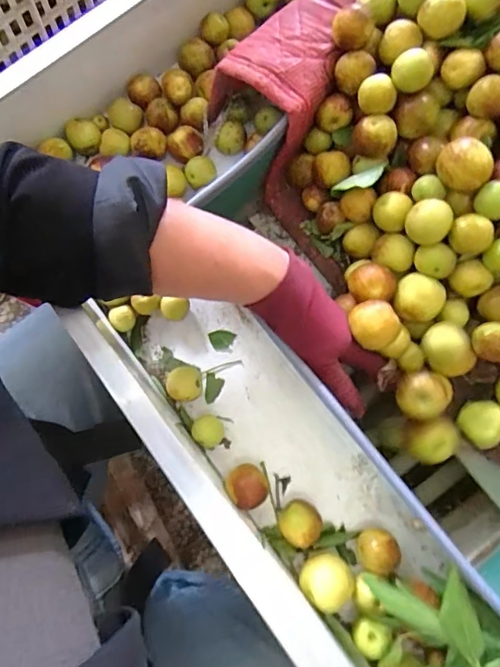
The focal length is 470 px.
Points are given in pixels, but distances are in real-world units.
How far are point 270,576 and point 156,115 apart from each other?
1.435 feet

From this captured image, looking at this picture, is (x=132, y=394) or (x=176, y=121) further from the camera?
(x=176, y=121)

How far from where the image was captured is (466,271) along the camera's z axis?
0.409 m

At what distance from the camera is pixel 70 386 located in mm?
511

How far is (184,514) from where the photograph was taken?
1088mm

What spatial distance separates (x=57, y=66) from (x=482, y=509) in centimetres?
60.2

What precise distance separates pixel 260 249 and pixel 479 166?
18.3 cm

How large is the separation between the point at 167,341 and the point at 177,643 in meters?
0.291

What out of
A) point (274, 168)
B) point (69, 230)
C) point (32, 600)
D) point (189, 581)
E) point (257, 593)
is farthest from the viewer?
point (189, 581)

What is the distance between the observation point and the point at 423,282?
409 mm

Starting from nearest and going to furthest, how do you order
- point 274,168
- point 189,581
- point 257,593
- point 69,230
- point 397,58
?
1. point 69,230
2. point 257,593
3. point 397,58
4. point 274,168
5. point 189,581

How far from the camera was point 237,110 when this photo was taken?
1.552 feet

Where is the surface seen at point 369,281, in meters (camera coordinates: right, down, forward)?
(0.098, -0.046, 0.400)

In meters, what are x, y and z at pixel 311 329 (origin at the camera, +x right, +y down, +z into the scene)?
(0.044, -0.005, 0.356)

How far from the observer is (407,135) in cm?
41.0

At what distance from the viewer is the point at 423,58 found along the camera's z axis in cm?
37.1

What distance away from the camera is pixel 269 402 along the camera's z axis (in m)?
0.457

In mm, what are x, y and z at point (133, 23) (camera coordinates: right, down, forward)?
(-114, -303, 421)

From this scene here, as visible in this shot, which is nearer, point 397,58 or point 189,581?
point 397,58

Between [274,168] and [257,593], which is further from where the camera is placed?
[274,168]

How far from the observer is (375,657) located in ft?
1.318

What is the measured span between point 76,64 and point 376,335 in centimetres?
36.7

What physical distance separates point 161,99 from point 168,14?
0.267ft
